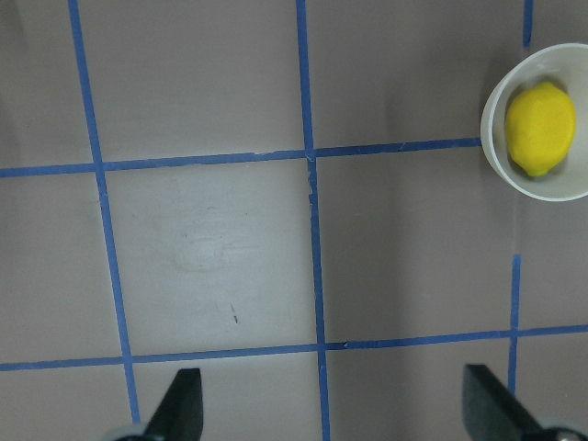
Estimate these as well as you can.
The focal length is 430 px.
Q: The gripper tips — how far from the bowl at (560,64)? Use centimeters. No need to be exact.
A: Approx. 44cm.
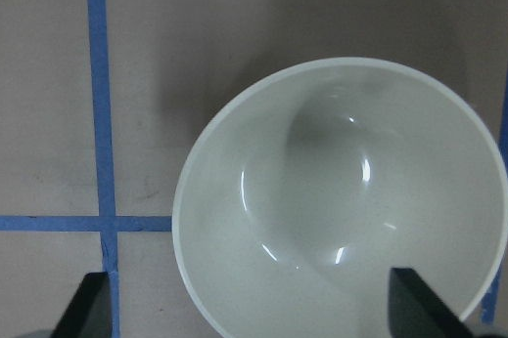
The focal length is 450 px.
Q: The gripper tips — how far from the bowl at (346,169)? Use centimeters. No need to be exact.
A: Approx. 13cm.
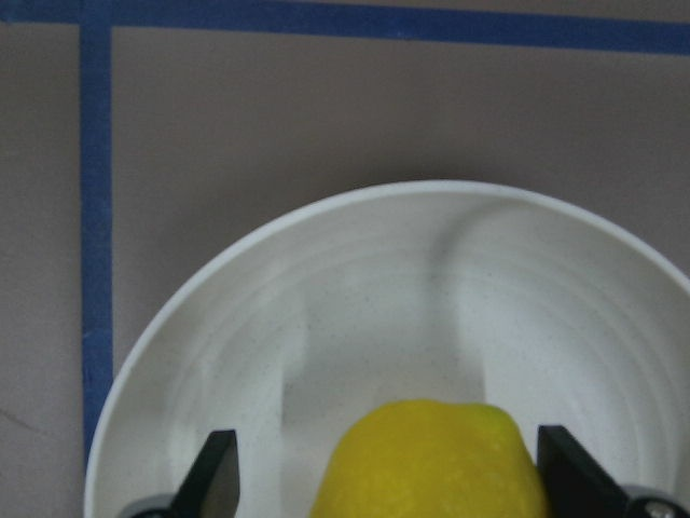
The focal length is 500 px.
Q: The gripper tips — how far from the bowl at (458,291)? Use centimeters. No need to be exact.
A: Approx. 5cm.
